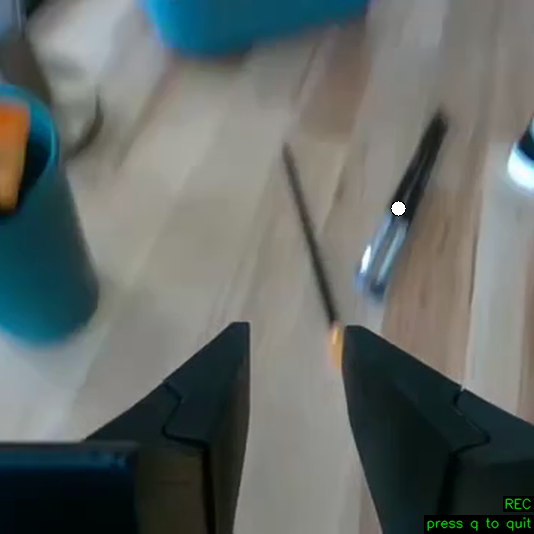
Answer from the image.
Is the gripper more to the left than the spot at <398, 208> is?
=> Yes
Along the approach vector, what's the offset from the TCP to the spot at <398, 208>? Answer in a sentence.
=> The spot at <398, 208> is 18.8cm ahead.
